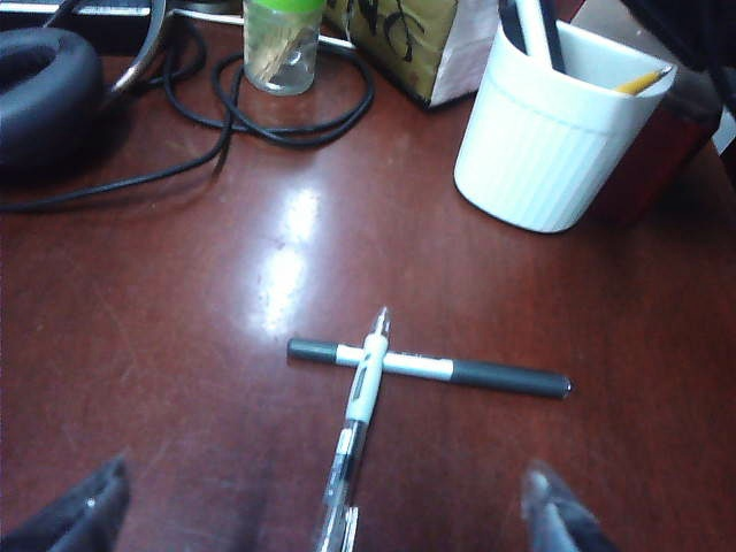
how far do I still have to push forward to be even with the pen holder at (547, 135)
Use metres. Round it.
0.19
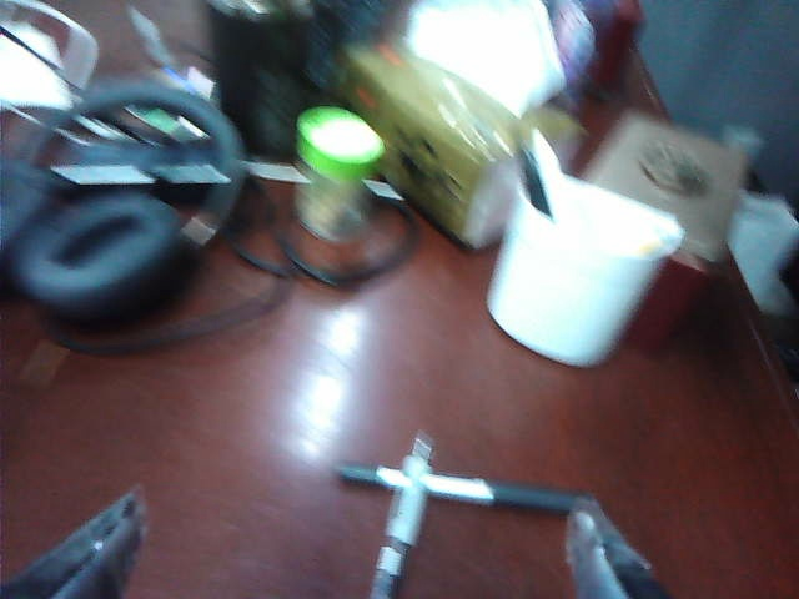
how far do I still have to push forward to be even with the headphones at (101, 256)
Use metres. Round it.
0.22
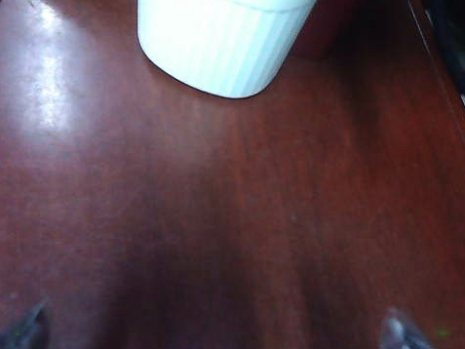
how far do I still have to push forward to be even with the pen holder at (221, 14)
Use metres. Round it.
0.12
